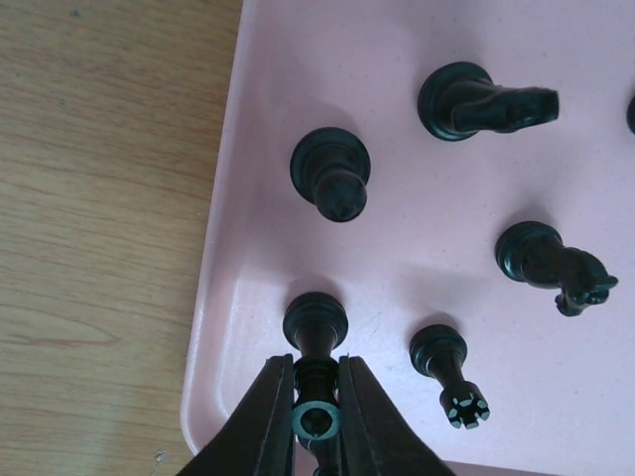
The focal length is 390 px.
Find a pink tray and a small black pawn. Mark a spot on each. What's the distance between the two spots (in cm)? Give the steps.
Pink tray: at (347, 64), depth ≈ 9.0 cm
Small black pawn: at (329, 159), depth ≈ 8.7 cm
Offset in the image plane ≈ 2.3 cm
Depth offset = 9.0 − 8.7 = 0.3 cm
Distance = √(offset in the image plane² + depth offset²) = √(2.3² + 0.3²) = 2.3 cm
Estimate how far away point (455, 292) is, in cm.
11.6
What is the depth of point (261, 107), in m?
0.090
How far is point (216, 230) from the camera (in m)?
0.092
